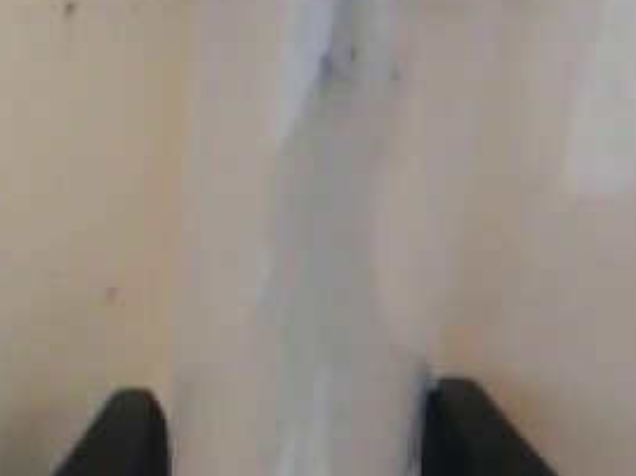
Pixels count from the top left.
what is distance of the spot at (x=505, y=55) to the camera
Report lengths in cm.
The camera is 12 cm from the spot at (x=505, y=55).
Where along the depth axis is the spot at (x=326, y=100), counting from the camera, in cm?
10 cm.
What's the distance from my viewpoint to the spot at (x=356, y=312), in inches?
Its depth is about 4 in.
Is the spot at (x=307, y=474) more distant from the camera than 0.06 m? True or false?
true
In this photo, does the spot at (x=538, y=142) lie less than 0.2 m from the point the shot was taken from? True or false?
true
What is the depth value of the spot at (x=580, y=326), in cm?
Close to 12 cm.
